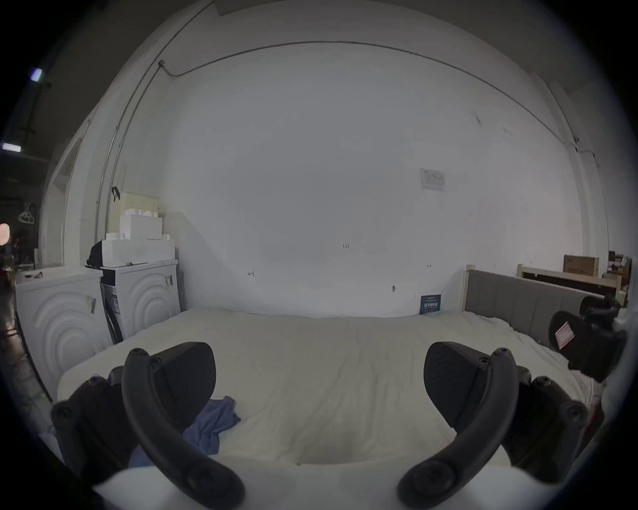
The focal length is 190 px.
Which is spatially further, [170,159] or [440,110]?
[170,159]

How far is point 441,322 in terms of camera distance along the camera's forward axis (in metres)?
0.943

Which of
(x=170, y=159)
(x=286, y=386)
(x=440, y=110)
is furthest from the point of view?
(x=170, y=159)

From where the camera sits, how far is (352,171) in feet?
3.926

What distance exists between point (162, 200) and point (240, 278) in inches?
42.05

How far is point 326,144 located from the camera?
3.921 feet

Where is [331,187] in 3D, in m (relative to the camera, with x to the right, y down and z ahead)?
(0.082, -0.459, 1.210)

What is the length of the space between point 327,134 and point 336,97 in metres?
0.405

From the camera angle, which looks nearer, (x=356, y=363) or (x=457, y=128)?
(x=356, y=363)

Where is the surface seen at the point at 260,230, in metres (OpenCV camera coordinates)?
(-0.401, -0.172, 1.244)

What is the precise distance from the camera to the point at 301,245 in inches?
48.63

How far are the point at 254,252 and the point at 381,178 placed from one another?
1010mm

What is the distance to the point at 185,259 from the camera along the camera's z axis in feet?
4.195

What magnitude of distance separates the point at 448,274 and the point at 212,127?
7.383ft

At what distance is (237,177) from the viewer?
1234mm

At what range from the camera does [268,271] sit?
49.24 inches

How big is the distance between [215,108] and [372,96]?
1373 millimetres

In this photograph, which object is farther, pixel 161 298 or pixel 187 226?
pixel 187 226

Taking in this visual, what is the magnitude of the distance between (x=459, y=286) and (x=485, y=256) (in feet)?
1.229

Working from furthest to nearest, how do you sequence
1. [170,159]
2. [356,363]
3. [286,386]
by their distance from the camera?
[170,159] → [356,363] → [286,386]

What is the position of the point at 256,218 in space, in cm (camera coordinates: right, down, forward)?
(-43.5, -25.6, 124.2)

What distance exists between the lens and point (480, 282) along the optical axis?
95.2cm

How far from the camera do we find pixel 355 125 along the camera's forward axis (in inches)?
46.22
